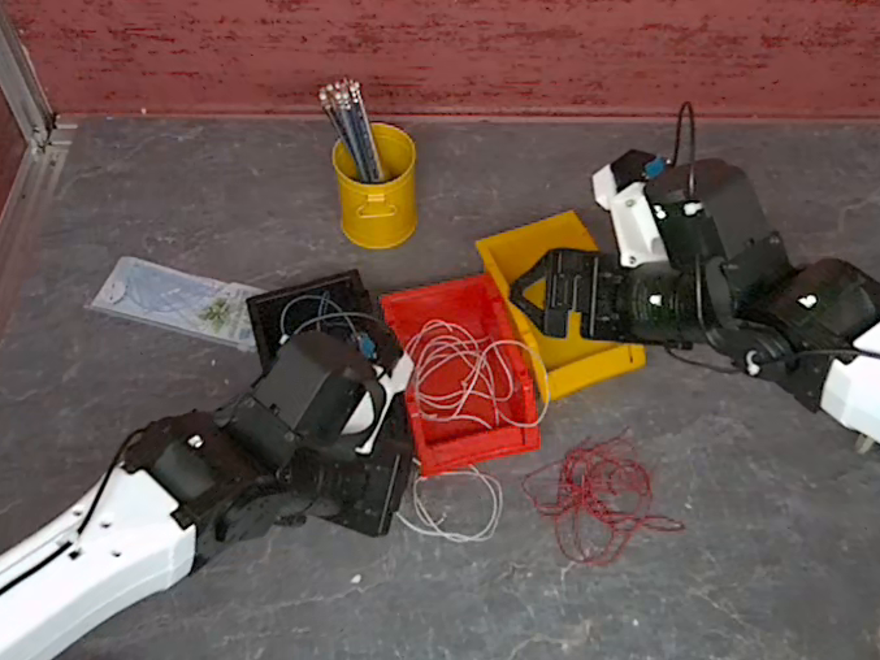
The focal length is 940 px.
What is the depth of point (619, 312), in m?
0.697
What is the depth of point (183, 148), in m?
1.209
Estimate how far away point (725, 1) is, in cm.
112.5
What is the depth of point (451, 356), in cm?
99.9
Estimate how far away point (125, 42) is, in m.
1.182
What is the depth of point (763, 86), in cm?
123.8
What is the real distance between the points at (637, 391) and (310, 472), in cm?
45.0
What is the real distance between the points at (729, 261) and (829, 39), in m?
0.700
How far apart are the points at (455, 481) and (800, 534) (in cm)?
33.0
